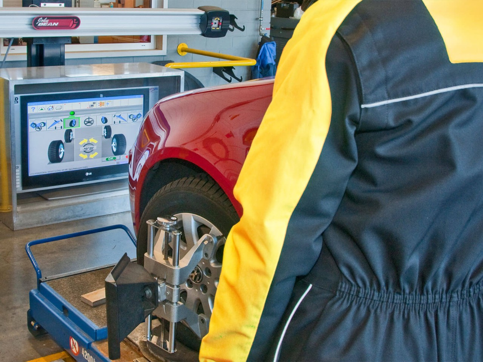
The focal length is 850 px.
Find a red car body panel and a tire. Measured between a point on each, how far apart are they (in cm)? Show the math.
Red car body panel: at (200, 134), depth ≈ 297.3 cm
Tire: at (205, 220), depth ≈ 293.2 cm
Difference across the image ≈ 30.0 cm
Depth difference = 297.3 − 293.2 = 4.1 cm
Distance = √(difference across the image² + depth difference²) = √(30.0² + 4.1²) = 30.3 cm
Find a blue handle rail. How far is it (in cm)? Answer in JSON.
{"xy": [69, 236], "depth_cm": 370.2}
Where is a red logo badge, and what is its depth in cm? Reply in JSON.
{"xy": [55, 22], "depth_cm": 426.4}
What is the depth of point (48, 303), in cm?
345.2
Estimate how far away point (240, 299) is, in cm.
242.1
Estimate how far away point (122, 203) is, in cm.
499.8
